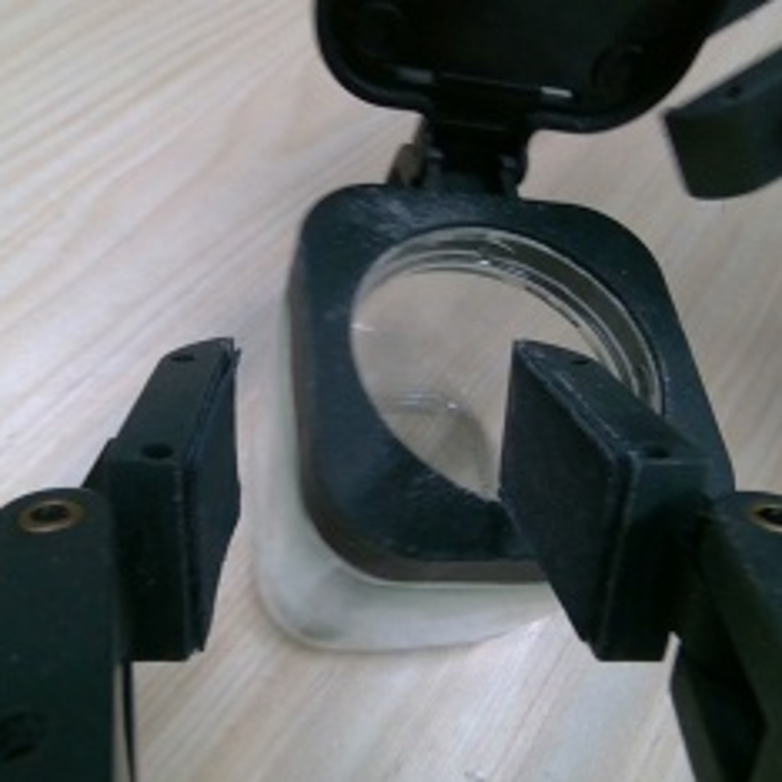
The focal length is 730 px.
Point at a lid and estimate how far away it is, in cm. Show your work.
Location: (523, 65)
Opposite edges: (332, 66), (686, 66)
Size in pixels = 686 - 332 = 354 px
Real size: about 6.7 cm
Distance = focal length * real size / size in pixels = 730 * 6.7 / 354 = 13.8 cm
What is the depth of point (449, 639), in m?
0.177
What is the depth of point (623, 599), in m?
0.077
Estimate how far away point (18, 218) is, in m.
0.220
